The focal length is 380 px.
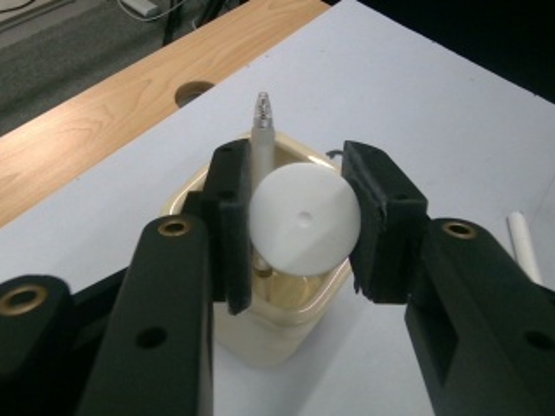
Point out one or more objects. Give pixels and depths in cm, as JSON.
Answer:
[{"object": "cup", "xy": [285, 319], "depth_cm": 14.2}, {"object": "white pen", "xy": [302, 222], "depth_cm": 10.0}]

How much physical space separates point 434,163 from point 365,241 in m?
0.276

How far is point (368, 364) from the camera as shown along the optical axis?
0.239 m

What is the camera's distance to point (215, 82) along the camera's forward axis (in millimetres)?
393

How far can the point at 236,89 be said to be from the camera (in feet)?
1.189

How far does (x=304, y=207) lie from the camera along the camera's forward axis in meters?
0.100

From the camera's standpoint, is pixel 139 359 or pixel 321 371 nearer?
pixel 139 359

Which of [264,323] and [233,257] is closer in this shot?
[233,257]

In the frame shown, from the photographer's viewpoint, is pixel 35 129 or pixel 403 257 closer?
pixel 403 257

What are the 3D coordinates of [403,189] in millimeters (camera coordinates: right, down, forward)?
(29, -4, 87)

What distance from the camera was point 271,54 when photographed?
396 mm

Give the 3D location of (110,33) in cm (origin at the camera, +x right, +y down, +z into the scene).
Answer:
(-62.8, -65.4, 139.2)

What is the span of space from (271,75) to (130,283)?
1.140 feet

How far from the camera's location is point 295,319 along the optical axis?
143 mm

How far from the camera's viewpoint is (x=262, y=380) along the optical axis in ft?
0.743

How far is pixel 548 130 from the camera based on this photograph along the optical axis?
0.388 m

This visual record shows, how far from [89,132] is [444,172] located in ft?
1.059

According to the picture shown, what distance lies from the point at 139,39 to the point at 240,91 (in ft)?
4.139
